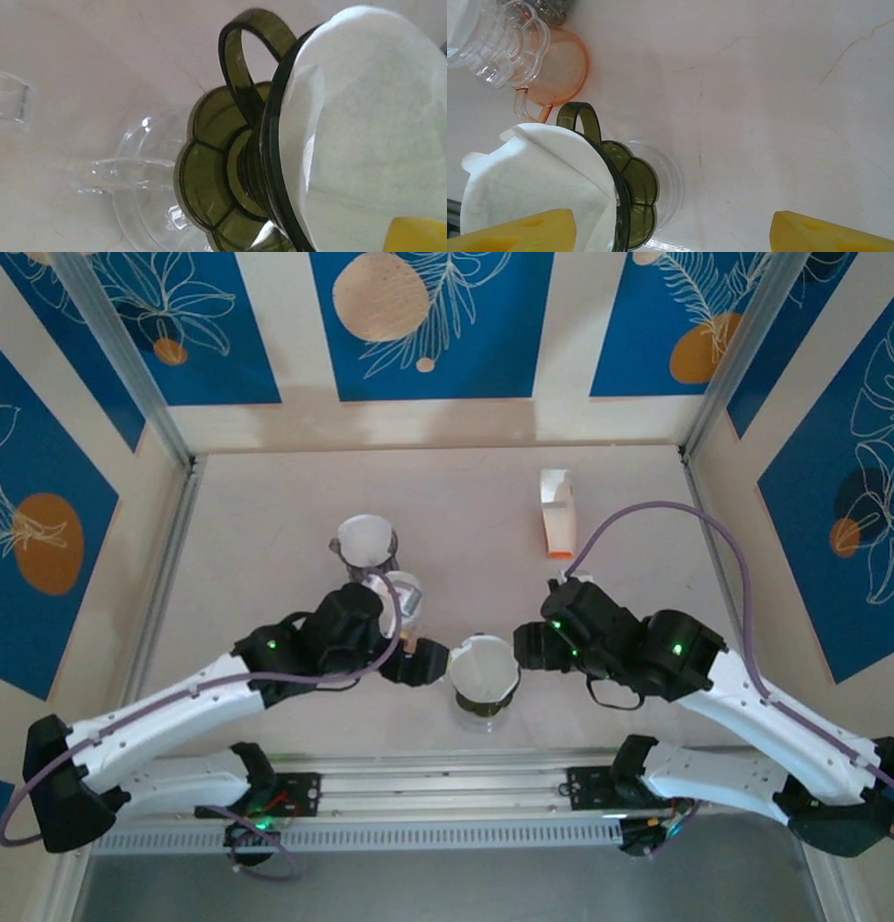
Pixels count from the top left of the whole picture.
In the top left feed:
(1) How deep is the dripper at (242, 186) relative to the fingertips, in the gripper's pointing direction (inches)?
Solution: Around 3.8 in forward.
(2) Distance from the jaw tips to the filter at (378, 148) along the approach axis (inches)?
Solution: 3.4 in in the pointing direction.
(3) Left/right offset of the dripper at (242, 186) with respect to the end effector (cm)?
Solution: About 3.0 cm right, I think.
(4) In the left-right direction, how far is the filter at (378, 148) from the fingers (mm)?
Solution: Roughly 85 mm right.
